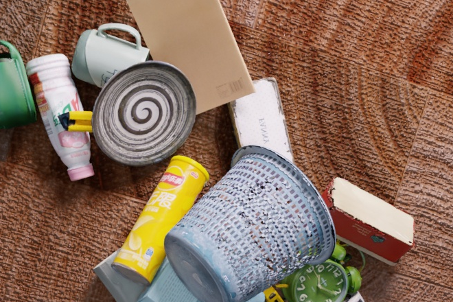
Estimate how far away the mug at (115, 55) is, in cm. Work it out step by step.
Edges: (72, 71), (138, 32)
Actual size parallel to the image plane ≈ 12.3 cm
Size in pixels = √((138 - 72)² + (71 - 32)²) = 77 px
Focal length ≈ 630 px
Depth = focal length · actual size / size in pixels = 630 · 12.3 / 77 = 100.6 cm
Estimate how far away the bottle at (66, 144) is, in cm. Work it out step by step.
Edges: (44, 55), (81, 179)
Actual size parallel to the image plane ≈ 20.8 cm
Size in pixels = √((81 - 44)² + (179 - 55)²) = 129 px
Depth = focal length · actual size / size in pixels = 630 · 20.8 / 129 = 101.6 cm
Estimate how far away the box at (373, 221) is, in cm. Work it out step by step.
Edges: (321, 194), (413, 244)
Actual size parallel to the image plane ≈ 17.9 cm
Size in pixels = √((413 - 321)² + (244 - 194)²) = 105 px
Depth = focal length · actual size / size in pixels = 630 · 17.9 / 105 = 107.4 cm
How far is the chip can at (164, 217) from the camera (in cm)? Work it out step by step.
Edges: (194, 159), (128, 278)
Actual size parallel to the image plane ≈ 21.8 cm
Size in pixels = √((194 - 128)² + (278 - 159)²) = 136 px
Depth = focal length · actual size / size in pixels = 630 · 21.8 / 136 = 101.0 cm
